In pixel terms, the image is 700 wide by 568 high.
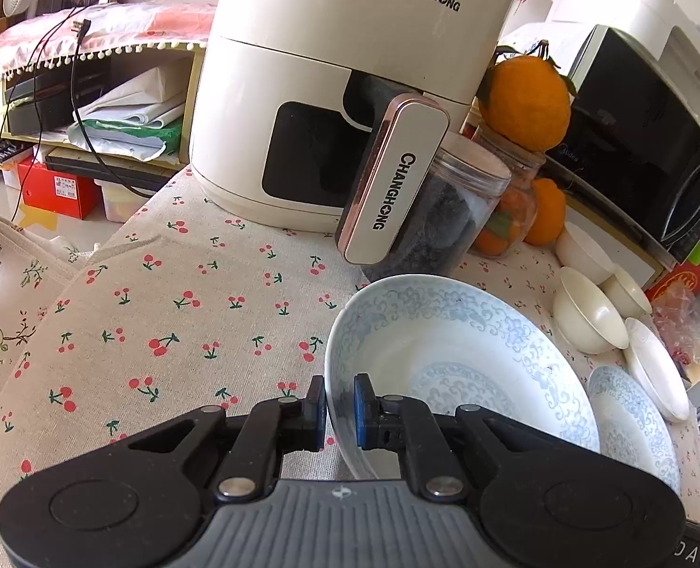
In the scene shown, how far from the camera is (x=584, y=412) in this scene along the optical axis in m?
0.166

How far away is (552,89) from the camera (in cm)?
25.0

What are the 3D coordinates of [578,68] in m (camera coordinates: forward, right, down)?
(0.343, 0.321, -0.306)

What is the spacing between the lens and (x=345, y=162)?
24.2 cm

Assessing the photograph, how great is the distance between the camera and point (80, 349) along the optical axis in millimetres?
150

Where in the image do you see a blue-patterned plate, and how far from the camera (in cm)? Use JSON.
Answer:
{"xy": [461, 359], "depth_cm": 20.9}

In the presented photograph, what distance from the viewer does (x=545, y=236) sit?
0.442m

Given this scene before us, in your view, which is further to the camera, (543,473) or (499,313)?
(499,313)

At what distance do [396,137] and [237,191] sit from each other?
136 millimetres

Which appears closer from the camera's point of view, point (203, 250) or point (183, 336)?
point (183, 336)

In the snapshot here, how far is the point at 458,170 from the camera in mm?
198

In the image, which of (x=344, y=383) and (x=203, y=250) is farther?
(x=203, y=250)

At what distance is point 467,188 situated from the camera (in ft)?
0.674

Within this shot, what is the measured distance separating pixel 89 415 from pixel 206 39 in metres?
0.533

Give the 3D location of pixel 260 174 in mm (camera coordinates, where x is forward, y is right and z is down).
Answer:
(243, -65, -81)

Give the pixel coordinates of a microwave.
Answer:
[641,137]

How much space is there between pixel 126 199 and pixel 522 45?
2.870 feet

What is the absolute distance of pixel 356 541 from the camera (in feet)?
0.146

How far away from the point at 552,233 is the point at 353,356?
406 millimetres
